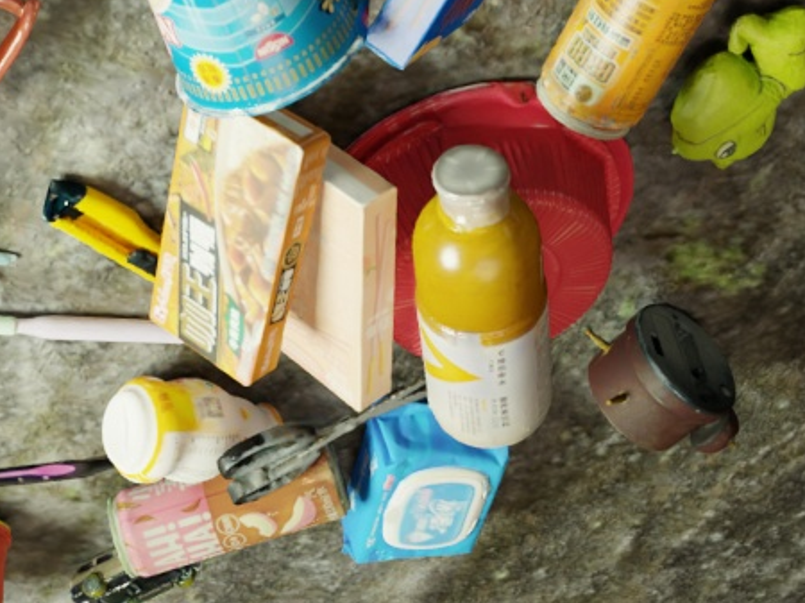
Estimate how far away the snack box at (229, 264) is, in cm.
84.8
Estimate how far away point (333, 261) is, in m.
0.871
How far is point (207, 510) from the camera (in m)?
1.016
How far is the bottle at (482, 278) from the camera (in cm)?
84.4
